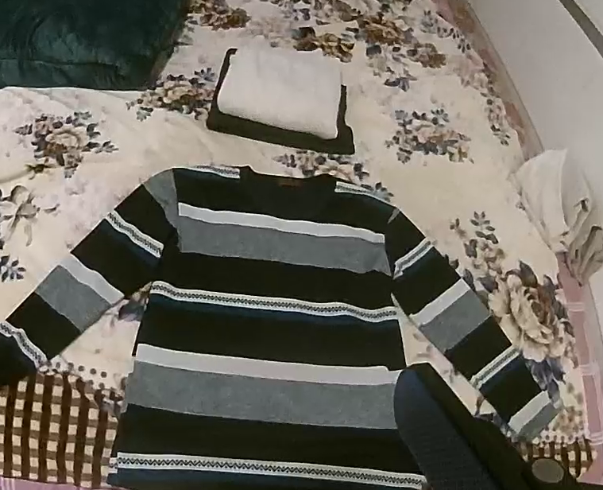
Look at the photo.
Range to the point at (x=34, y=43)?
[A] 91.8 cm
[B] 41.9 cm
[A] 91.8 cm
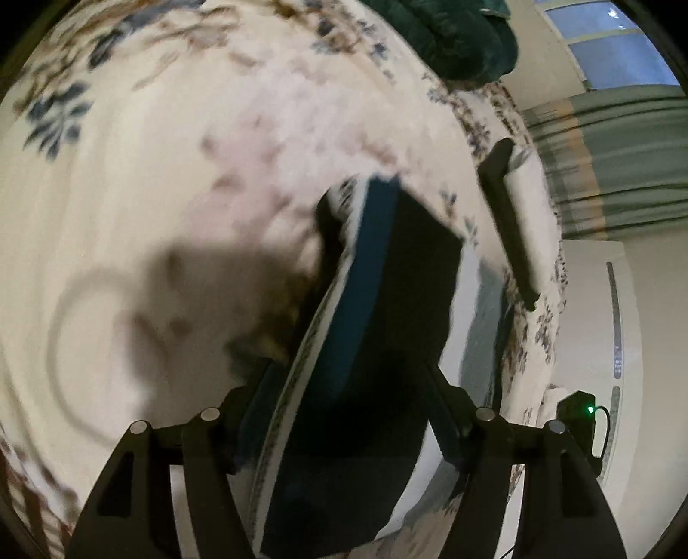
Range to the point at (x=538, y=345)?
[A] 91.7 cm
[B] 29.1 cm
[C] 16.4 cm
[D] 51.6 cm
[D] 51.6 cm
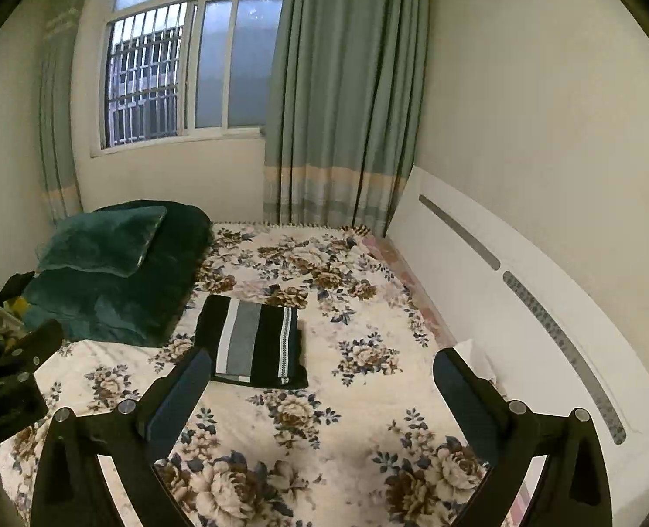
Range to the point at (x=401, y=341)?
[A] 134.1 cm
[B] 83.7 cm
[B] 83.7 cm
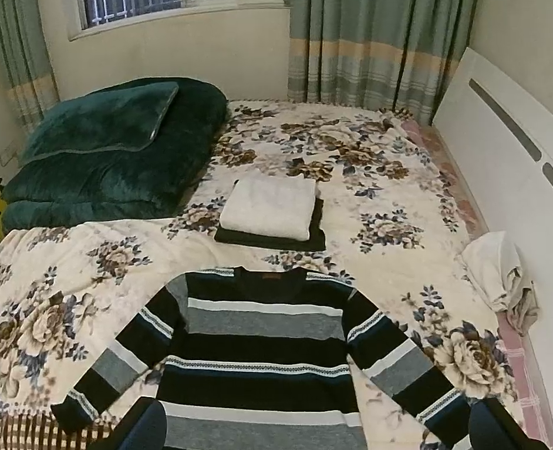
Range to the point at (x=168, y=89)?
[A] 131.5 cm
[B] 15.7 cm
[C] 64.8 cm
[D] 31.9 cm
[A] 131.5 cm
